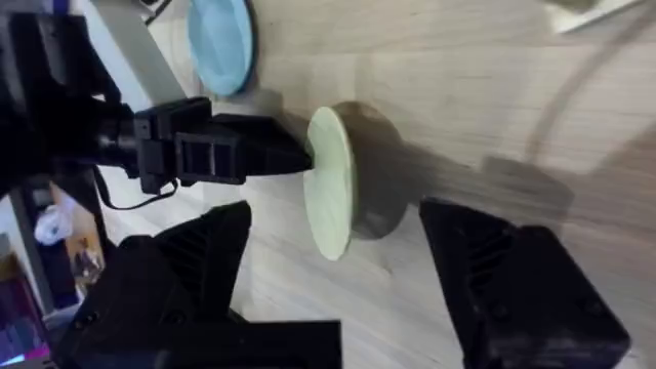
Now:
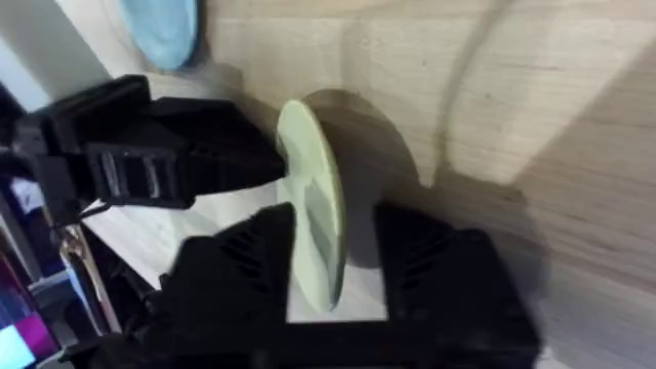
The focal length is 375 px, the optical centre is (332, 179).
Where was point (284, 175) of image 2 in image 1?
[310, 168]
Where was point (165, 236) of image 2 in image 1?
hidden
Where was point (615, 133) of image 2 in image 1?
[523, 115]
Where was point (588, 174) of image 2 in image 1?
[512, 144]
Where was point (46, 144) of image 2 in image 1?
[150, 131]
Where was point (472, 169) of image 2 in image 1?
[443, 149]
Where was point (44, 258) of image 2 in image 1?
[58, 292]
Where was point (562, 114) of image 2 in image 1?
[493, 106]
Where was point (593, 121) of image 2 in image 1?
[511, 109]
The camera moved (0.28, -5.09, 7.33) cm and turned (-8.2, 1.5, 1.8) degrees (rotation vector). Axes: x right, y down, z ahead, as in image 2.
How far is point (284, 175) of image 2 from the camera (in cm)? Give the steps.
In image 1: (310, 168)
Lens distortion: small
Corrected for the turn = (310, 168) rotated by (8.2, -1.5, -1.8) degrees = (299, 114)
Parallax in y = 114 - 175 = -61 px
Pixels from centre = 114 - 179 = -65 px
Depth = (focal length * move down - pixels from centre * move ahead) / parallax = (375 * (-5.09) - (-65) * 7.33) / (-61) = (-1908.75 - (-476.45)) / (-61) = -1432.3 / (-61) = 23.5 cm
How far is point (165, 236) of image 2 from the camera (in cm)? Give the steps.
In image 1: hidden, so can't triangulate
Depth by eye: about 47.7 cm
